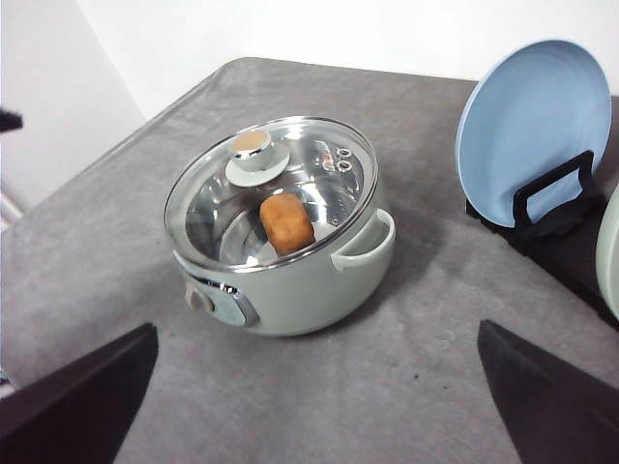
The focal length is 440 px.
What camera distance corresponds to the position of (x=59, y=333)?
59.0 centimetres

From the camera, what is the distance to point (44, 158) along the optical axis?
137.7cm

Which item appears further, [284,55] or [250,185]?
[284,55]

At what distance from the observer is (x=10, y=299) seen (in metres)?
0.67

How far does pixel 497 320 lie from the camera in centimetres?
45.1

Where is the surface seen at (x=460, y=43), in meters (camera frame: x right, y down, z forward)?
(0.240, -0.314, 0.740)

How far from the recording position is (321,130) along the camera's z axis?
0.52m

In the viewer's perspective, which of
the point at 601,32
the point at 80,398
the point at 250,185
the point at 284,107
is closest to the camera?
the point at 80,398

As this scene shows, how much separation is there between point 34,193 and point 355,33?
114.6cm

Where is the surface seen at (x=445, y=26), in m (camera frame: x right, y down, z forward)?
(0.213, -0.342, 0.736)

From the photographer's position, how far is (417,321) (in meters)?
0.47

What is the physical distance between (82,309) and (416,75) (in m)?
0.68

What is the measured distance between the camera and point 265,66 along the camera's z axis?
1.01 meters

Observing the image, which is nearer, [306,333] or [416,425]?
[416,425]

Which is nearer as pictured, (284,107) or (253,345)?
(253,345)

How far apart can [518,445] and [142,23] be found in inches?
55.47

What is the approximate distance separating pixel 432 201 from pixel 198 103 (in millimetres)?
603

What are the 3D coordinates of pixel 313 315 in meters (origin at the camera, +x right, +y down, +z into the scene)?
(-0.004, 0.087, 0.448)

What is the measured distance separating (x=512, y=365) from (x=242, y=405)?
0.41m

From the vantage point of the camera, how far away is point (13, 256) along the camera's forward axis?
738 millimetres

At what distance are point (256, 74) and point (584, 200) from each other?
729 millimetres

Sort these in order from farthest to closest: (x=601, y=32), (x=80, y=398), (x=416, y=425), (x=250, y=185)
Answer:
(x=601, y=32), (x=250, y=185), (x=416, y=425), (x=80, y=398)

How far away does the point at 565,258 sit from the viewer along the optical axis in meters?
0.47
